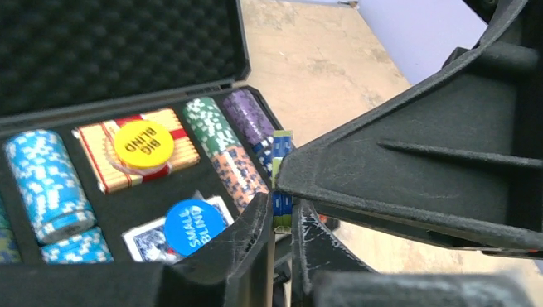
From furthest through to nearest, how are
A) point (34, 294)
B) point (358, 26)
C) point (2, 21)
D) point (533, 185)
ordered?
point (358, 26) → point (2, 21) → point (533, 185) → point (34, 294)

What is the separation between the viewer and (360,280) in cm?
3.2

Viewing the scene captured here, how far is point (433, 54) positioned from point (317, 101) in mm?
311

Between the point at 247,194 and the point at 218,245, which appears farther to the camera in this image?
the point at 247,194

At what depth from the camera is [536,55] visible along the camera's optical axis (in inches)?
4.18

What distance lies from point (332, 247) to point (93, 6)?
1.217ft

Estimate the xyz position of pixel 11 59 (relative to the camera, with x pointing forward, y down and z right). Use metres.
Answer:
(0.324, -0.082, -0.224)

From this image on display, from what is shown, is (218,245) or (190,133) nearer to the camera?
(218,245)

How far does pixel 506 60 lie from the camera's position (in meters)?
0.11

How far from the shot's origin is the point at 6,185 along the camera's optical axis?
290 millimetres

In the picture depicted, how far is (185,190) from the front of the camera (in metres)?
0.34

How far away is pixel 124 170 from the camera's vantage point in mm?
320

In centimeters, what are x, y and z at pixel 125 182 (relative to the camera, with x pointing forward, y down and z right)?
(32.0, 2.5, -12.5)

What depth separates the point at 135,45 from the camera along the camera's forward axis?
38.7 centimetres

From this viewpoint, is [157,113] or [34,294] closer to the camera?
[34,294]

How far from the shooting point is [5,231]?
0.879 feet

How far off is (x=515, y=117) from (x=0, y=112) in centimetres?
37.3

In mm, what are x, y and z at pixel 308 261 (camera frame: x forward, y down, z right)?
(78, 24, 8)

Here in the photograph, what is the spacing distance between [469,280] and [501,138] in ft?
0.32

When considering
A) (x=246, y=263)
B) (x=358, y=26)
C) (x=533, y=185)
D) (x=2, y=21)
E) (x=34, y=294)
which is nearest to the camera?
(x=34, y=294)

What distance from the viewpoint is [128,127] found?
0.33 meters

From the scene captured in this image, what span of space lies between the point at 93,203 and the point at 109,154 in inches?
1.72

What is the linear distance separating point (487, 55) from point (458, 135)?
0.03m
